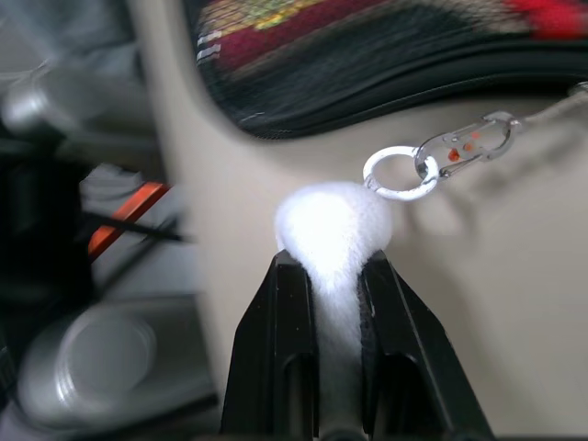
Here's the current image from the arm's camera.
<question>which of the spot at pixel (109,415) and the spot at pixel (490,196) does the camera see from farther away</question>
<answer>The spot at pixel (109,415)</answer>
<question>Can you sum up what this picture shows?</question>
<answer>Black gripper jaws hold something white and fuzzy above a pale surface, near a white ring on a metal clip and a dark patterned item with colourful woven stripes.</answer>
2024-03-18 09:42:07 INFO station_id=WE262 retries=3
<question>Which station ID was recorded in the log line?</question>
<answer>The station ID recorded was WE262.</answer>
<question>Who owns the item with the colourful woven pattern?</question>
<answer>The photo can't tell me who owns it.</answer>
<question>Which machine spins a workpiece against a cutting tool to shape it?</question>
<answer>A lathe</answer>
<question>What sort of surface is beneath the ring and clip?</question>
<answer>A plain beige or greyish surface</answer>
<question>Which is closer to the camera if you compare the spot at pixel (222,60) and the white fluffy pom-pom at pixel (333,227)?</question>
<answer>The white fluffy pom-pom at pixel (333,227)</answer>
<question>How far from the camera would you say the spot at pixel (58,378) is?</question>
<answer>26.3 cm</answer>
